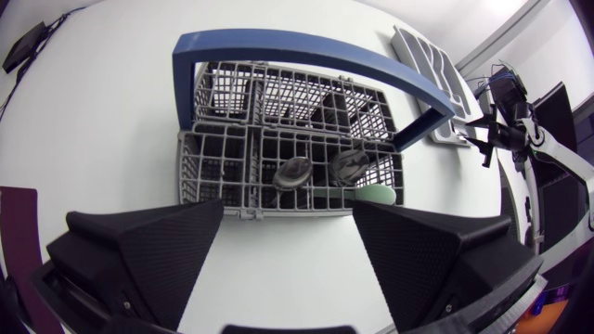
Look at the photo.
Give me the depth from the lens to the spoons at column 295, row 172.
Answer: 6.1 inches
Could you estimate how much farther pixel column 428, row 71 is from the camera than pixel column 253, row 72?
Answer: 10.1 inches
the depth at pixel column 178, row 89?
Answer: 4.3 inches
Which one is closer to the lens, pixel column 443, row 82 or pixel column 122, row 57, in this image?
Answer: pixel column 122, row 57
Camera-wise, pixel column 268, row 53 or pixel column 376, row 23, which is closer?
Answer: pixel column 268, row 53
